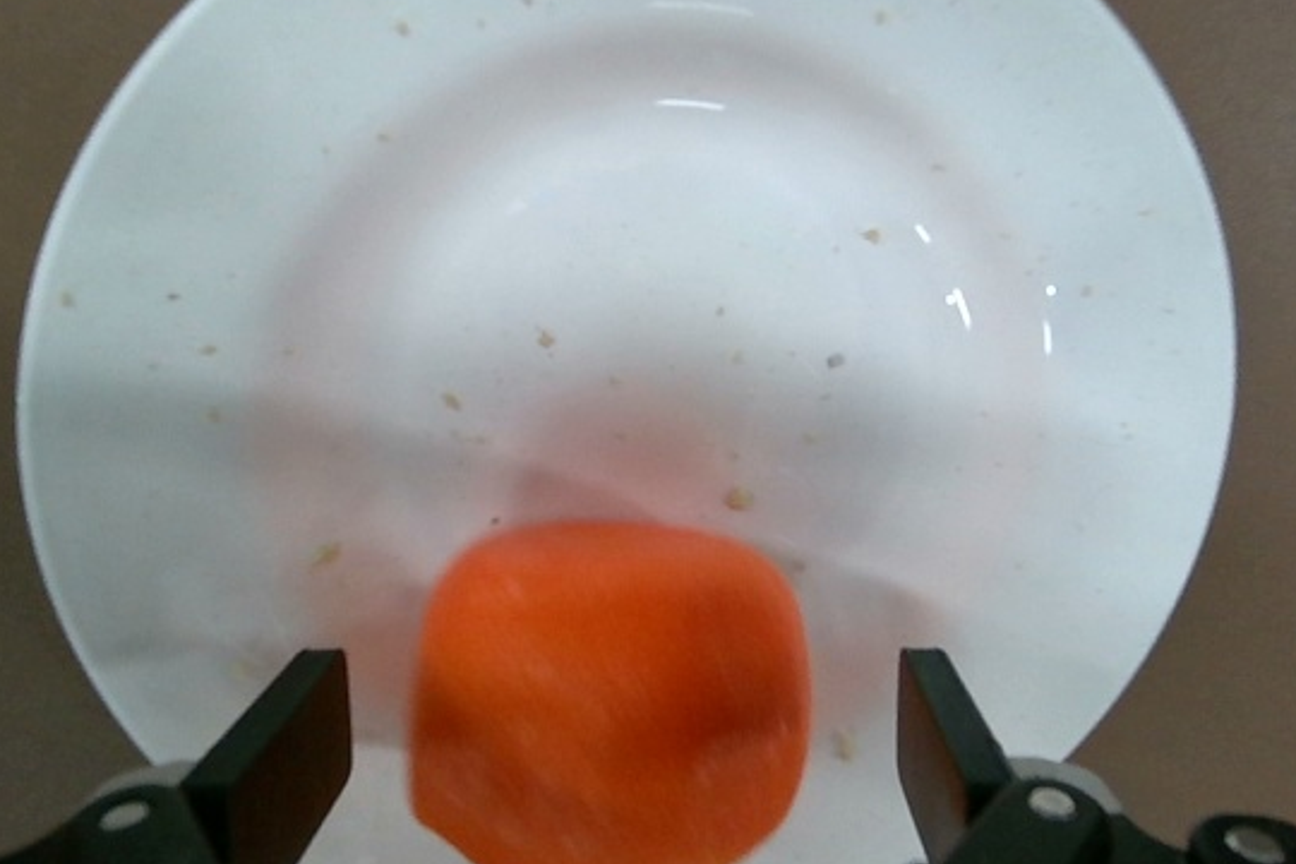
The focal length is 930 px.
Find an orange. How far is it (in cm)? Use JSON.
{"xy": [610, 697], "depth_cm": 14.7}
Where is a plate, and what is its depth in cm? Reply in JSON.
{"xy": [630, 212], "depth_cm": 17.9}
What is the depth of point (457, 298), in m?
0.179
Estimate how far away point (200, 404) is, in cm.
16.6
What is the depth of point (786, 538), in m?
0.199
